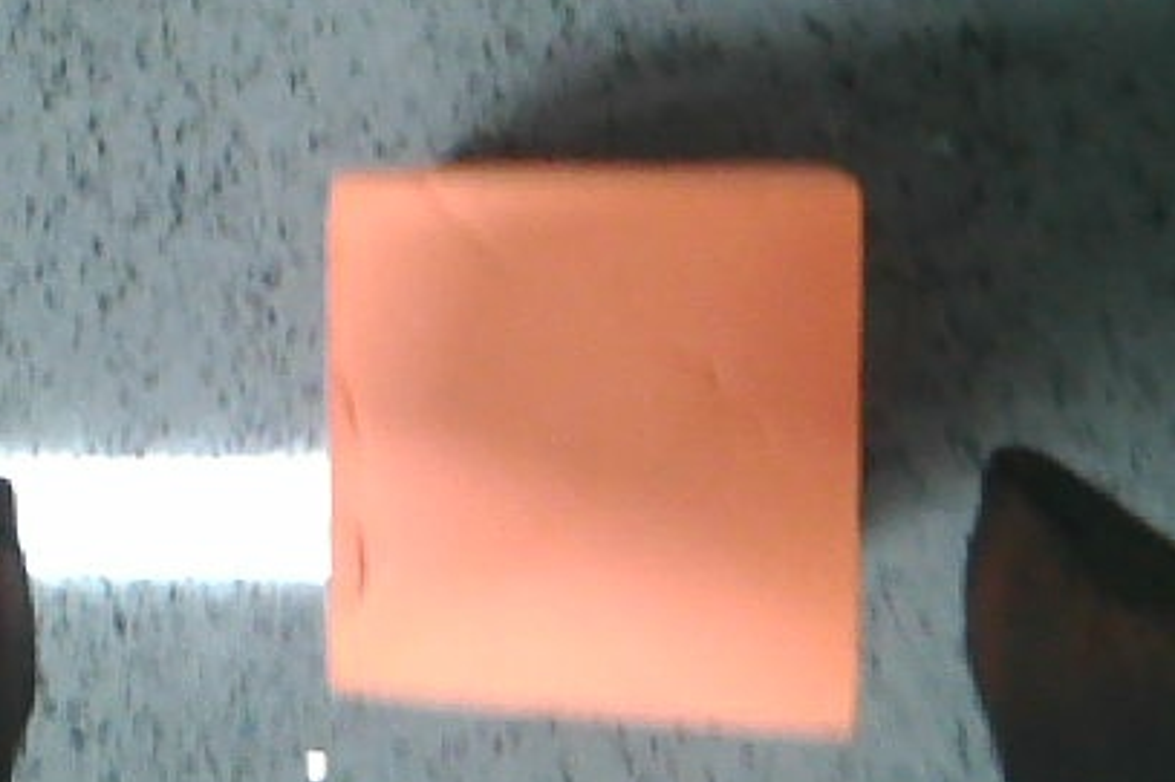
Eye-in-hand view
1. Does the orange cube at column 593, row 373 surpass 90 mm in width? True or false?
False.
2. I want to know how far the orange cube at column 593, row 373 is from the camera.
163 mm.
